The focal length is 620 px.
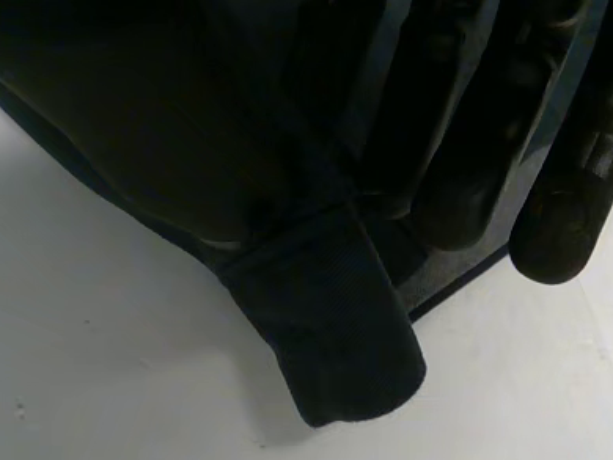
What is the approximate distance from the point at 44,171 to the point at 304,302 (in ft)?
0.230

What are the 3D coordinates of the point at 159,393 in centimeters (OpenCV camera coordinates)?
(-3.3, 3.7, 14.2)

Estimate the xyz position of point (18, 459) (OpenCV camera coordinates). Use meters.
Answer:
(-0.057, 0.046, 0.125)

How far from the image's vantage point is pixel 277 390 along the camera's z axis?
0.507 feet

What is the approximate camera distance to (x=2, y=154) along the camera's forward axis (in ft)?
0.474

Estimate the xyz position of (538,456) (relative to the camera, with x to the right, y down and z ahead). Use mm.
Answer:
(73, 72, 186)

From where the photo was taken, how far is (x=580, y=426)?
0.199 m

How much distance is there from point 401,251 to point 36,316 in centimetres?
9.3

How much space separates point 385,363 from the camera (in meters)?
0.128

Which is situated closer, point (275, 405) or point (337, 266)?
point (337, 266)

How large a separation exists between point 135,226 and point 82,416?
0.149ft

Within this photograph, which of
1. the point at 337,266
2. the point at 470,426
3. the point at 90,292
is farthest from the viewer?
the point at 470,426

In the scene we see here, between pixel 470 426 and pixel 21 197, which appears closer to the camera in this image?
pixel 21 197

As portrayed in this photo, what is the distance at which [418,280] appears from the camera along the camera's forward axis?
0.181 meters

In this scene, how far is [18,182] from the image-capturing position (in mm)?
144

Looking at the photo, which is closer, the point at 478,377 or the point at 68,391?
the point at 68,391

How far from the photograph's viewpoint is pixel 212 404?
146 millimetres

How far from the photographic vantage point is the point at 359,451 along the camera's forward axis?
15.9cm

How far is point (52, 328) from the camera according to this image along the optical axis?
13.7 cm

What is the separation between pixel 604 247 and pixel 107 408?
0.194 meters

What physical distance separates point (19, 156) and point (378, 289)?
0.087 metres

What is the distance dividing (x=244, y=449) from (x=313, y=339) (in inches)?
1.55

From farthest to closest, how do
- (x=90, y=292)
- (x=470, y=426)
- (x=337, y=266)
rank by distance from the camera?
1. (x=470, y=426)
2. (x=90, y=292)
3. (x=337, y=266)
